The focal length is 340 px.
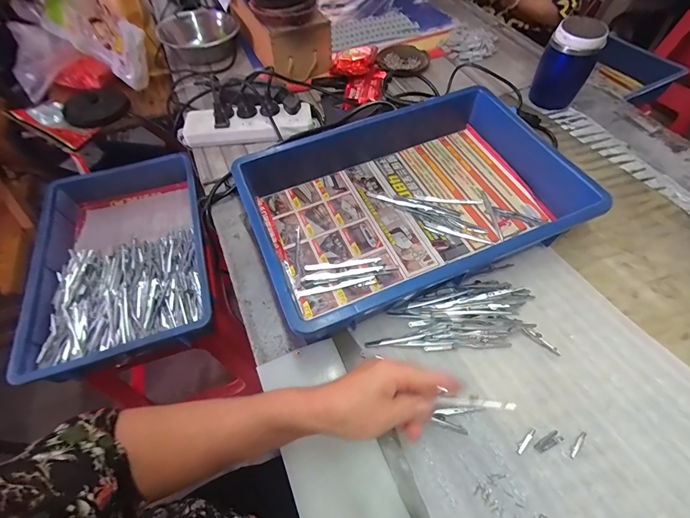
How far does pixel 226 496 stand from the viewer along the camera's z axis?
42.1 centimetres

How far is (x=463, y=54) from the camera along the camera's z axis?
0.802 meters

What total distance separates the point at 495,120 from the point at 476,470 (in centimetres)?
51.3

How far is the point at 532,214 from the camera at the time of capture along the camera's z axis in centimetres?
51.4

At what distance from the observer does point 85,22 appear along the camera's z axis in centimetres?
86.4

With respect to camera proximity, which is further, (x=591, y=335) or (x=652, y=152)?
(x=652, y=152)

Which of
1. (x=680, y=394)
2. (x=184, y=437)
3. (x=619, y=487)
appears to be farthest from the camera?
(x=680, y=394)

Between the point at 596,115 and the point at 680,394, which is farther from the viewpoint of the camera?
the point at 596,115

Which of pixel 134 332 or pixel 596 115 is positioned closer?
pixel 134 332

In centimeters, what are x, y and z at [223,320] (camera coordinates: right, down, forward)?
(-27.3, 13.9, 75.9)

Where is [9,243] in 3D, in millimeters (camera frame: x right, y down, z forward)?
(-967, -45, 972)

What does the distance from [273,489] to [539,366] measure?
35.6 cm

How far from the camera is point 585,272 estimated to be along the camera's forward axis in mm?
466

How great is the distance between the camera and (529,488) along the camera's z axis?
331 mm

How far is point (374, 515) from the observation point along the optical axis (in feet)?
1.046

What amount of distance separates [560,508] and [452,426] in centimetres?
11.5

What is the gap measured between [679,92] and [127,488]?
2.544 meters

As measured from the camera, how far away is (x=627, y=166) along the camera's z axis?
22.97 inches

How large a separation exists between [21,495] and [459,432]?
35.2 cm

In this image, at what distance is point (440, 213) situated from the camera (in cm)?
52.1

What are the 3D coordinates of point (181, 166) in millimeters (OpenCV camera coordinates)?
(-385, -218, 793)

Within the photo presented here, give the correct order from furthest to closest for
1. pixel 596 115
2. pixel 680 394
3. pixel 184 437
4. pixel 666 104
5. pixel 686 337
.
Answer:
pixel 666 104
pixel 596 115
pixel 686 337
pixel 680 394
pixel 184 437

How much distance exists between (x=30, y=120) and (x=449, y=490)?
1.207 meters
